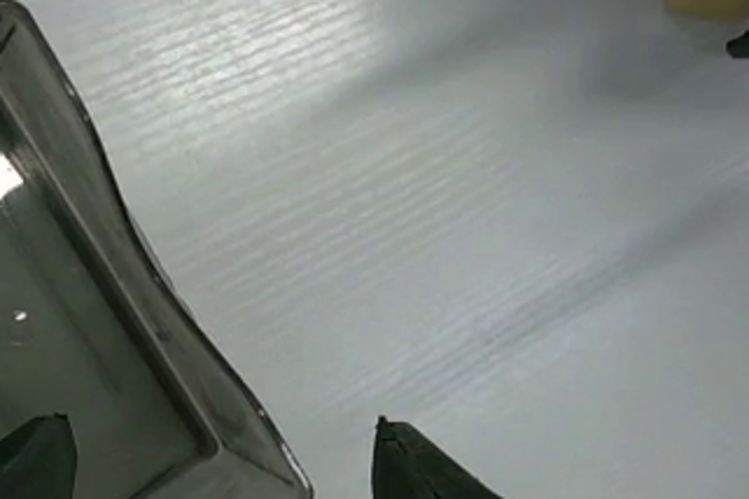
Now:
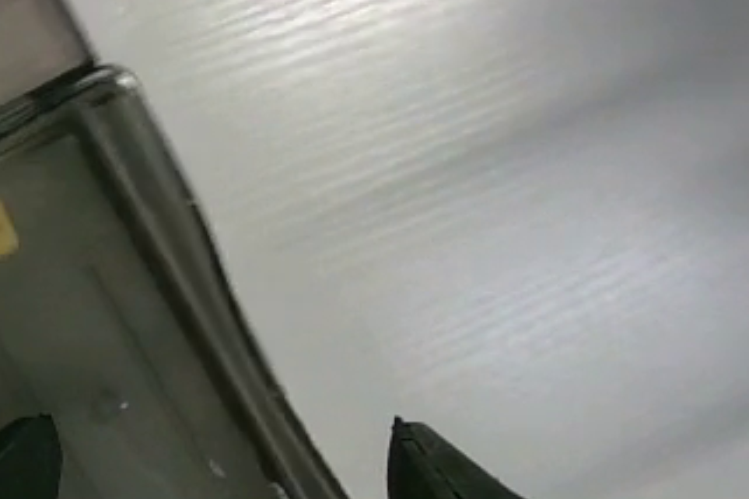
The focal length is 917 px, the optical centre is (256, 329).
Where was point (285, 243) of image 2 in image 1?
[165, 184]
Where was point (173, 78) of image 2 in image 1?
[60, 44]
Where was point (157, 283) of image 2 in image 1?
[57, 220]
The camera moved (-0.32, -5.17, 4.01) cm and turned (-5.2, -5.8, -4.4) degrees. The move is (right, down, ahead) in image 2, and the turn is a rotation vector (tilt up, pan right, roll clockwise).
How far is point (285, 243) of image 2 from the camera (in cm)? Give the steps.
Same point in image 1: (165, 184)
Lens distortion: small
With the camera's turn undone = (165, 184) rotated by (5.2, 5.8, 4.4) degrees = (272, 95)
Shift in y = 95 - 243 = -148 px
Pixels from centre = 95 - 329 = -234 px
Depth = (focal length * move down - pixels from centre * move ahead) / shift = (917 * (-5.17) - (-234) * 4.01) / (-148) = (-4740.89 - (-938.34)) / (-148) = -3802.55 / (-148) = 25.7 cm
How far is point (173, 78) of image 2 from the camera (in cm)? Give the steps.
Same point in image 1: (60, 44)
Lens distortion: small
With the camera's turn undone = (60, 44) rotated by (5.2, 5.8, 4.4) degrees = (176, -56)
Shift in y = -56 - 78 = -134 px
Pixels from centre = -56 - 329 = -385 px
Depth = (focal length * move down - pixels from centre * move ahead) / shift = (917 * (-5.17) - (-385) * 4.01) / (-134) = (-4740.89 - (-1543.85)) / (-134) = -3197.04 / (-134) = 23.9 cm
